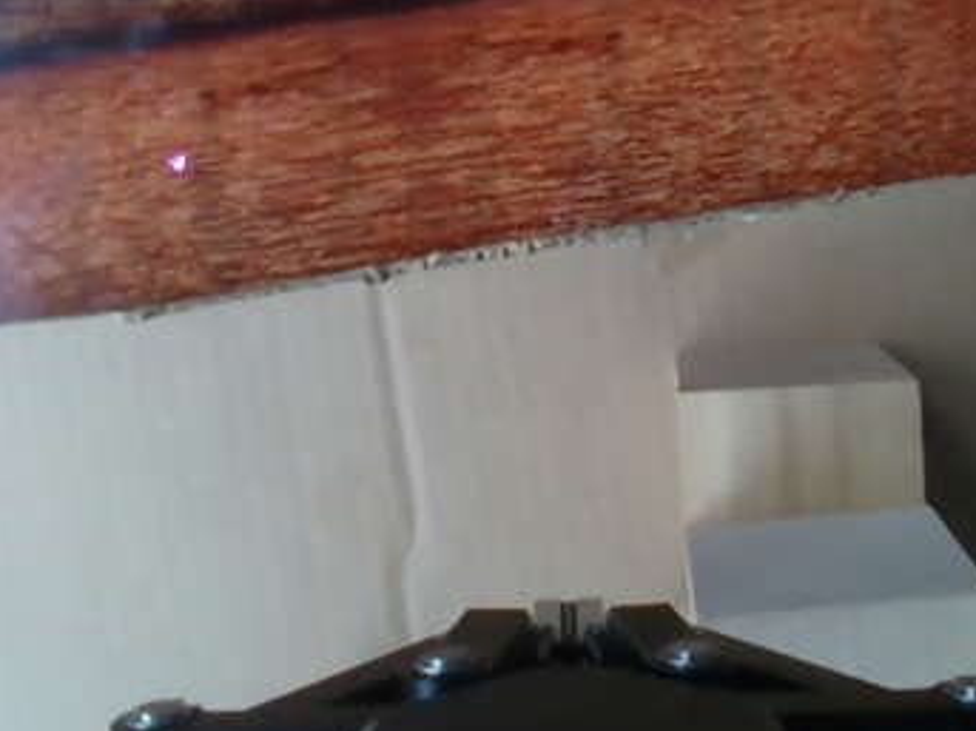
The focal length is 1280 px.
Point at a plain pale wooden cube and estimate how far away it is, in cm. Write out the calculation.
Pixel: (801, 442)
Opposite edges: (677, 439), (916, 424)
Size in the image = √((916 - 677)² + (439 - 424)²) = 239 px
Physical size ≈ 5.7 cm
Depth = focal length × physical size / size in the image = 1280 × 5.7 / 239 = 30.5 cm
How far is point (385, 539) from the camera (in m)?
0.380
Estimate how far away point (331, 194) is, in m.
0.378
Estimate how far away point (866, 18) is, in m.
0.368
